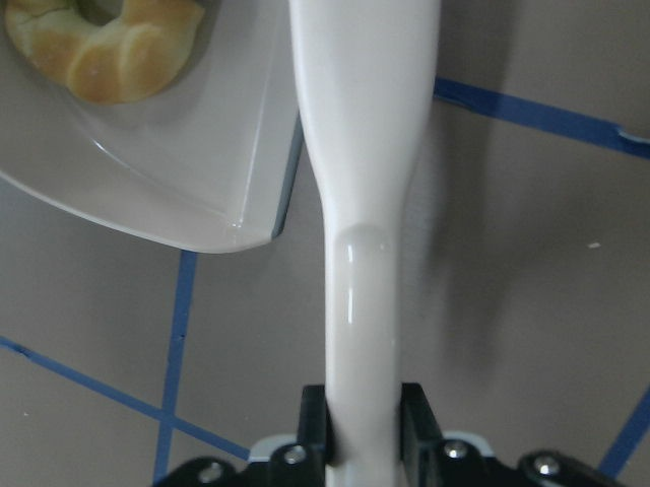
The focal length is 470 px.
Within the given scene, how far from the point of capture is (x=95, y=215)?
0.214 metres

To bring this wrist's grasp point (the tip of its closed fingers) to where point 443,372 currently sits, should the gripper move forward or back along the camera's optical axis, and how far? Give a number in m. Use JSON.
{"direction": "forward", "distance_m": 0.077}

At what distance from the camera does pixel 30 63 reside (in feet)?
0.768

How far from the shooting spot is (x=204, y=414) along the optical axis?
0.296 m

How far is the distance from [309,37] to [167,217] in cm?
13.7

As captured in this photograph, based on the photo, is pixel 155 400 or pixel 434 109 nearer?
pixel 434 109

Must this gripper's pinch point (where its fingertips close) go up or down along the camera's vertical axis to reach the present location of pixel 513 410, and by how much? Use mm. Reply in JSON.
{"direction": "down", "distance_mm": 24}

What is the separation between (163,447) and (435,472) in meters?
0.264

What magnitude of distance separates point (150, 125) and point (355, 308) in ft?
0.541

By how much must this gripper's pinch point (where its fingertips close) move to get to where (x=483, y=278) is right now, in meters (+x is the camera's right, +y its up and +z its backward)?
(0.059, 0.042, -0.055)

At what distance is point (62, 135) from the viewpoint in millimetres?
237

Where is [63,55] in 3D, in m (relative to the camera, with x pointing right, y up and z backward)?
(-0.123, 0.085, -0.215)

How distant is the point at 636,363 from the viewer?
0.206m

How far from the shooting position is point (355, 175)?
0.424 feet

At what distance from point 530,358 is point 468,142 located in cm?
10.6

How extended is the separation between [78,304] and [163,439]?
0.105m

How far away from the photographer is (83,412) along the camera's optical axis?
328mm

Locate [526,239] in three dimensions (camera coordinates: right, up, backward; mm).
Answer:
(85, 0, -203)

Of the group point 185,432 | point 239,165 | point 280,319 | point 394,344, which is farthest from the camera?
point 185,432

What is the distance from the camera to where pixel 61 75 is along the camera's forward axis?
220 millimetres

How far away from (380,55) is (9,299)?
1.028 feet

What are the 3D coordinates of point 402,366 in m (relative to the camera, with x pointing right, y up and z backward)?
(0.037, -0.066, -0.243)

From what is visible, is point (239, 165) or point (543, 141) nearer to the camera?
point (543, 141)

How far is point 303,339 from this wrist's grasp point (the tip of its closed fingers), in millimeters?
100

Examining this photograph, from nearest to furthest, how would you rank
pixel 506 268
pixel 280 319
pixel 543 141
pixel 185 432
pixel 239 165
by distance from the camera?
pixel 543 141 < pixel 506 268 < pixel 239 165 < pixel 280 319 < pixel 185 432

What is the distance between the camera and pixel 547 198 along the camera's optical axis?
0.195 m

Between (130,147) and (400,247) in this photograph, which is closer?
(400,247)
